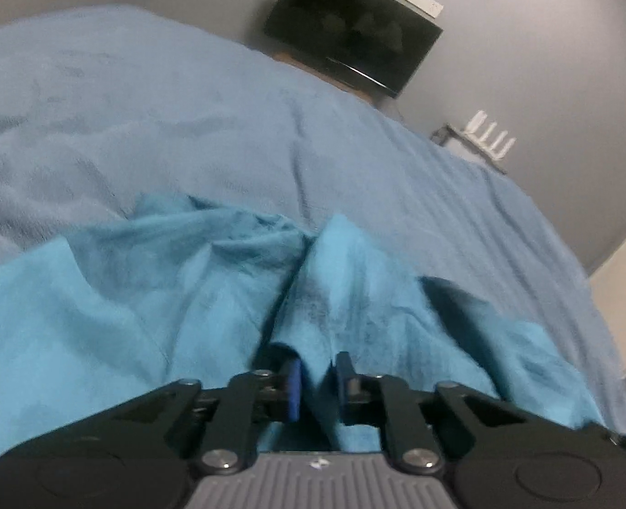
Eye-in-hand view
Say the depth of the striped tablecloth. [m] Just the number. Not in frame
Out of the white router and the spot at pixel (520,276), which one is the farther away? white router
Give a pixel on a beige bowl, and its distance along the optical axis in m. No beige bowl in this image
Which has the larger distance to the camera, the blue bedspread seen at (128,110) or the spot at pixel (308,176)? spot at pixel (308,176)
Range to the black TV? [m] Just the number. 1.43
